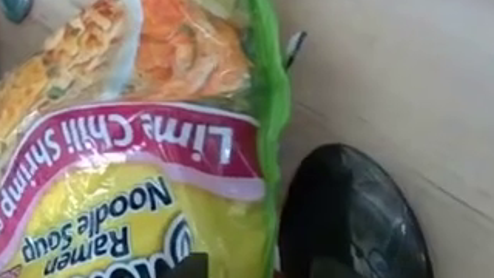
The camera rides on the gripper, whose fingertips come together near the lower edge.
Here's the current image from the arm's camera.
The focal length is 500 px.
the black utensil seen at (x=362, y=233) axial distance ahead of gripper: 3.0 cm.
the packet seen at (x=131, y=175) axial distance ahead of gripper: 2.6 cm.
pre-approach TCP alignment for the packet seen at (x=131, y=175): Left 3.2 cm, then up 1.4 cm.
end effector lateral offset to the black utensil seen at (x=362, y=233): Right 3.0 cm.
